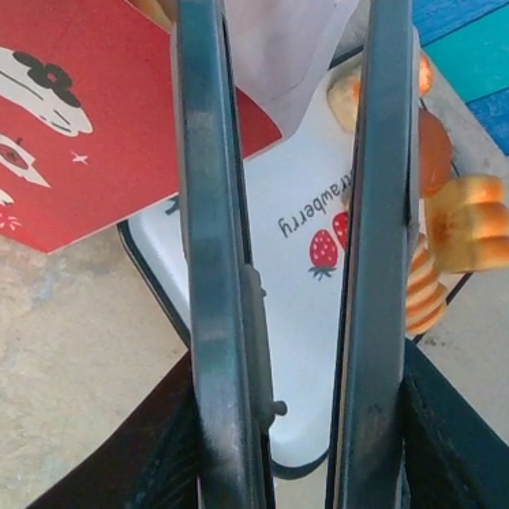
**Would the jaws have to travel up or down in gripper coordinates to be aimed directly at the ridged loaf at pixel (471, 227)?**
down

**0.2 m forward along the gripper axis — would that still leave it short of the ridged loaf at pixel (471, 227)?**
yes

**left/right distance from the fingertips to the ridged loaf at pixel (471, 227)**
right 0.161 m

